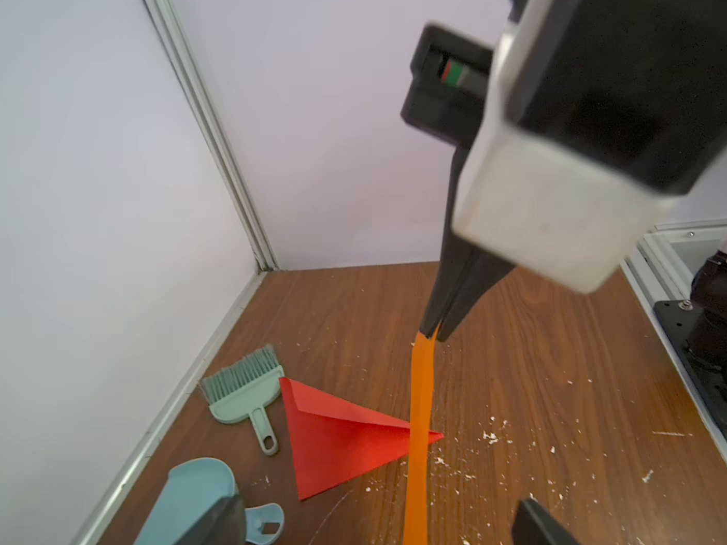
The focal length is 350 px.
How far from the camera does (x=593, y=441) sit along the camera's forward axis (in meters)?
0.374

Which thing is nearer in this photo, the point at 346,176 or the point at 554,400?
the point at 554,400

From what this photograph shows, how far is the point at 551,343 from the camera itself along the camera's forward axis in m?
0.488

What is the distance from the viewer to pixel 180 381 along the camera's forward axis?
57.4 cm

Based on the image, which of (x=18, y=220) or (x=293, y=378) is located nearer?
(x=18, y=220)

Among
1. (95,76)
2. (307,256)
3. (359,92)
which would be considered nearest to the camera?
(95,76)

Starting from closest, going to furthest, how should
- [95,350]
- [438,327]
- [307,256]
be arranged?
[438,327] → [95,350] → [307,256]

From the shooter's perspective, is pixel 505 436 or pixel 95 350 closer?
pixel 505 436

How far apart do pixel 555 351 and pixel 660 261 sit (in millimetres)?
269

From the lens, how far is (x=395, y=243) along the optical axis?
2.445 feet

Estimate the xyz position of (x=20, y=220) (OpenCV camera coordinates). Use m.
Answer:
(-0.375, -0.052, 0.400)

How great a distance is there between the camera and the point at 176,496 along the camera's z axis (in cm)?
42.1

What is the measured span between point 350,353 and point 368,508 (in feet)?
0.735

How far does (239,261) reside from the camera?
74.6cm

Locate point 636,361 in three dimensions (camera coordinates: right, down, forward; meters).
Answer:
(0.359, 0.110, 0.439)

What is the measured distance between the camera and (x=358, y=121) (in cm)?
63.5

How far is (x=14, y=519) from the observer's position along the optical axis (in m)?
0.357

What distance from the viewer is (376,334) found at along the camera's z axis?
57.3 cm

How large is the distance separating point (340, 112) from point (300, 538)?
59.5 cm

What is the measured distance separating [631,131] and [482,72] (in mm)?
83

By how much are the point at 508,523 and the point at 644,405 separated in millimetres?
217

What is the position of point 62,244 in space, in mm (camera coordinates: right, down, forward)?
(-362, -30, 436)

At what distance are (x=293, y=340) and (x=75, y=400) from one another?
29.6 cm
